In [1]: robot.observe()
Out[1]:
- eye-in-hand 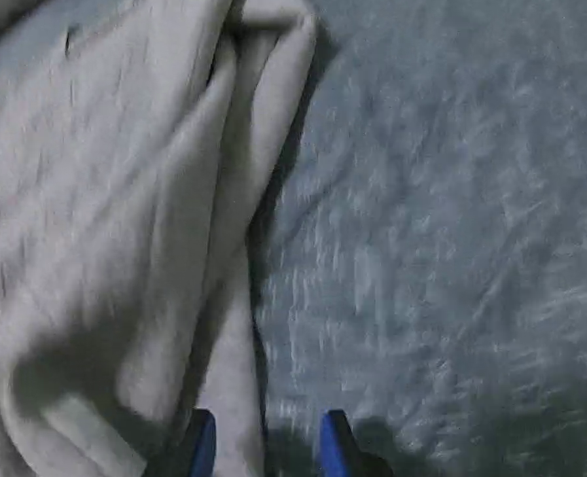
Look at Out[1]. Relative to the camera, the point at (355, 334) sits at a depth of 15.6 centimetres.
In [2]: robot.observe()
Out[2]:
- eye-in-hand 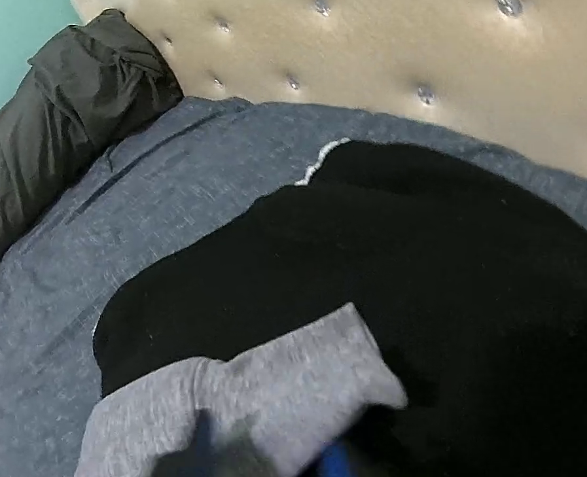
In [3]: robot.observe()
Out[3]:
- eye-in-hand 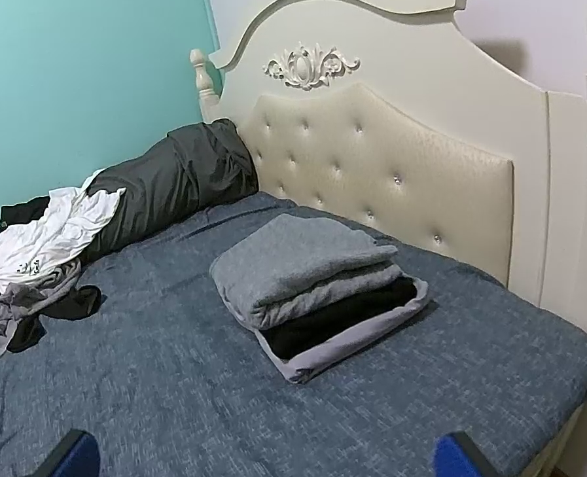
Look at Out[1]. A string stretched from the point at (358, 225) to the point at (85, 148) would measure 19.6 centimetres.
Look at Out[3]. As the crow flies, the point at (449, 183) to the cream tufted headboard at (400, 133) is 14.1 centimetres.
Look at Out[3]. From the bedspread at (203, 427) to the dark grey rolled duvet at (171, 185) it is 92.3 centimetres.
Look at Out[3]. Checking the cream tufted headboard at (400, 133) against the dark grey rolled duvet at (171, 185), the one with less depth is the cream tufted headboard.
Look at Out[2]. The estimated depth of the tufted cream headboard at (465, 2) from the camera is 25.1 centimetres.
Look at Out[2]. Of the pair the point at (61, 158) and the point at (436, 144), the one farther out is the point at (61, 158).
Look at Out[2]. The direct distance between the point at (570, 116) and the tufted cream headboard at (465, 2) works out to 11.4 centimetres.
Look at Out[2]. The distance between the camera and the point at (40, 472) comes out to 26.6 centimetres.
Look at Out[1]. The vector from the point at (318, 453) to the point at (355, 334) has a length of 4.9 centimetres.
